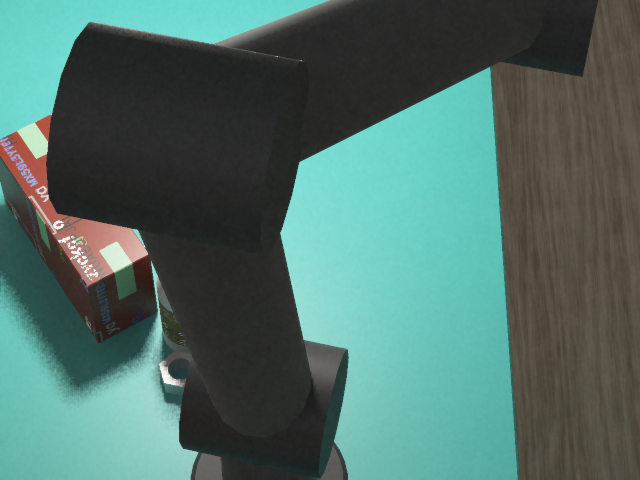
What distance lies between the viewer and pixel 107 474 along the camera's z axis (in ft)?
4.998

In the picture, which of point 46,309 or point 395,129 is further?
point 395,129

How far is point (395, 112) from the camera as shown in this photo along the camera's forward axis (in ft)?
3.390

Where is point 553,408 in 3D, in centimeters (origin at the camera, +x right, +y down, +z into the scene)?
(33.0, 23.8, 261.4)

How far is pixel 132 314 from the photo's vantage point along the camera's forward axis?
62.45 inches

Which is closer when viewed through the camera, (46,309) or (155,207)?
(155,207)

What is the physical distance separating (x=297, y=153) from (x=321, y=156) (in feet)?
2.524

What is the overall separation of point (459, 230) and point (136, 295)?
300mm

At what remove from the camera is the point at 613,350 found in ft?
8.745

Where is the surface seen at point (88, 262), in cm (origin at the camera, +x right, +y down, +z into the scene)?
(-19.1, 1.9, 152.6)

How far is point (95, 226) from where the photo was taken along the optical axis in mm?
1545

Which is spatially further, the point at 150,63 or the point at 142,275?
the point at 142,275

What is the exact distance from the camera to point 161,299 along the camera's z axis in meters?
1.528

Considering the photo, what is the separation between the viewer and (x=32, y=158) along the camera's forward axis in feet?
5.196

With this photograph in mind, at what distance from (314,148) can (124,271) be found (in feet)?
1.957

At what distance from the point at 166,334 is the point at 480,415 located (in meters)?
0.275

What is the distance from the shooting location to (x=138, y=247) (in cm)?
153.4
